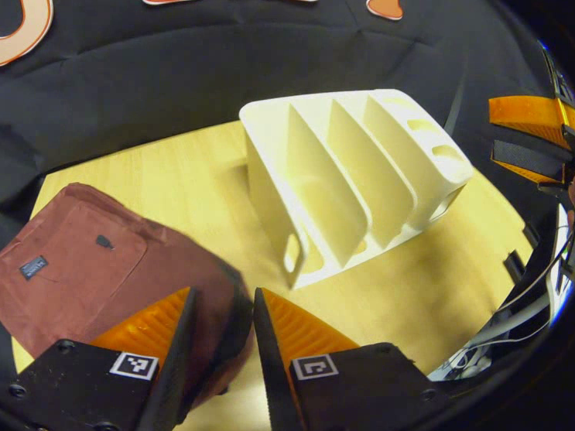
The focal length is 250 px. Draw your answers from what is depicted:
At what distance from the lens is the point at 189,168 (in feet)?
1.58

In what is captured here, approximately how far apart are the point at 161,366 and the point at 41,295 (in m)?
0.31

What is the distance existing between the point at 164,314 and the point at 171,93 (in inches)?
19.65

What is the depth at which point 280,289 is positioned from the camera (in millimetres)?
349

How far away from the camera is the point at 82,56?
237 mm

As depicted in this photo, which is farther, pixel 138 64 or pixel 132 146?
pixel 132 146

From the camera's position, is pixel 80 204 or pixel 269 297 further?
pixel 80 204

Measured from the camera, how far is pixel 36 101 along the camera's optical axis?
0.26 meters

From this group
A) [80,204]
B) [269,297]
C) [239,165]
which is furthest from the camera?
[239,165]

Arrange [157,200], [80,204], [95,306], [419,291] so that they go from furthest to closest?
1. [157,200]
2. [419,291]
3. [80,204]
4. [95,306]

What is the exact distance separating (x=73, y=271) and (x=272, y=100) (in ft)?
1.34

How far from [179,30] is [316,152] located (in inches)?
13.76

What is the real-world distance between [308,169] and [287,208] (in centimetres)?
14.5

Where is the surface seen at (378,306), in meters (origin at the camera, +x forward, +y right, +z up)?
(0.346, 0.149, -0.157)

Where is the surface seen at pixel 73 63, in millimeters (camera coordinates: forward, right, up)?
(239, -370, 321)

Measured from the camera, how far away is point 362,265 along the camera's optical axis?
0.39 m

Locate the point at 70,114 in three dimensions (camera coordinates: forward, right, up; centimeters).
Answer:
(32.9, -44.3, 24.2)

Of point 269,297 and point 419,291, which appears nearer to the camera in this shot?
point 269,297

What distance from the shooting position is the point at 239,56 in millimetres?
406

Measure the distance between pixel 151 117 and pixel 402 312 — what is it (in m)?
0.66

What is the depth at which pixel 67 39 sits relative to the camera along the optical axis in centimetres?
19.0

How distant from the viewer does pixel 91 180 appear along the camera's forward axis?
1.437 feet

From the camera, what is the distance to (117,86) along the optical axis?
1.089ft
